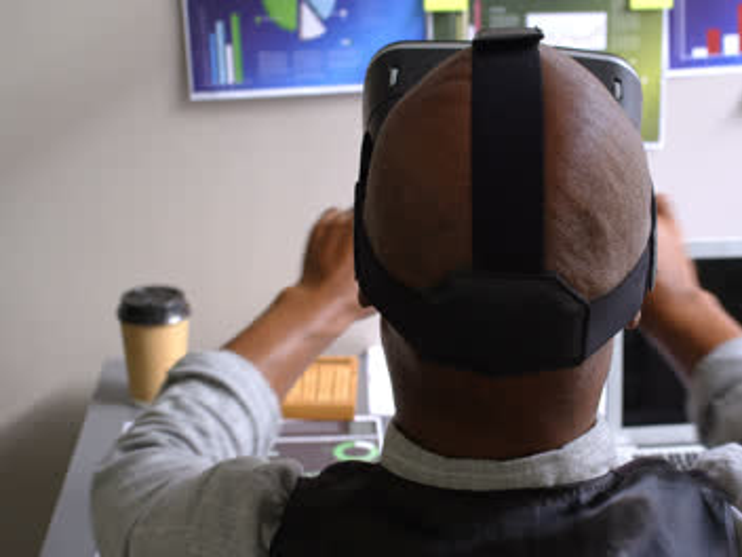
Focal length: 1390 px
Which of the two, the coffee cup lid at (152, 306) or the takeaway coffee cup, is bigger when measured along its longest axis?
The takeaway coffee cup
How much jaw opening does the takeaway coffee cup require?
0.08m
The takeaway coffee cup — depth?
1.68m
